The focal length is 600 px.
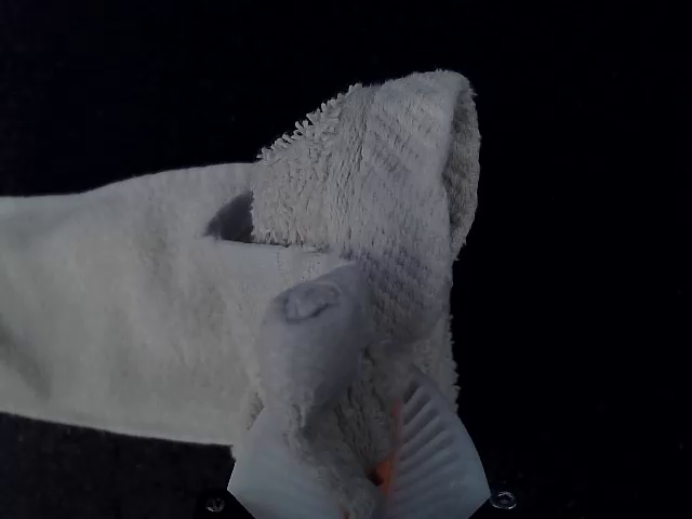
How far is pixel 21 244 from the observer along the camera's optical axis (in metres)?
0.234

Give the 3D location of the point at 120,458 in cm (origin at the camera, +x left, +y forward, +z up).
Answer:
(10.4, 23.6, -8.4)

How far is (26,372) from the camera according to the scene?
0.240 m

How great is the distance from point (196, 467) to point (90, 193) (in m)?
0.125

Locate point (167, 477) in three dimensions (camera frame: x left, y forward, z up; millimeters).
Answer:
(78, 224, -86)

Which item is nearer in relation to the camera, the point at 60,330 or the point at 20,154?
the point at 60,330

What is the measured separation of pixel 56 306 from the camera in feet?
0.699

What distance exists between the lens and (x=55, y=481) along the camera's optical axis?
26.0 cm

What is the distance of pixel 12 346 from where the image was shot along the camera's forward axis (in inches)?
9.49

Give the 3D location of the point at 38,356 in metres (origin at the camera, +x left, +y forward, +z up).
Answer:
(0.142, 0.231, -0.038)

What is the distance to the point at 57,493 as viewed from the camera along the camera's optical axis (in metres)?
0.260

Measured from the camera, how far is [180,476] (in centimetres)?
22.1

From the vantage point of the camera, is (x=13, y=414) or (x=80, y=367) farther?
(x=13, y=414)

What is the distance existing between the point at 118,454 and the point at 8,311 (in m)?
0.087

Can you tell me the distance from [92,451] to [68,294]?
0.277 feet

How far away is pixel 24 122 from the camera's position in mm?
278

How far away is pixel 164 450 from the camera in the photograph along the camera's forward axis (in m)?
0.220

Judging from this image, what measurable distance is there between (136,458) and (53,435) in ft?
0.210

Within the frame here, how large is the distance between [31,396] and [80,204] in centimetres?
9.6

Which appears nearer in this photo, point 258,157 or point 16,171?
point 258,157
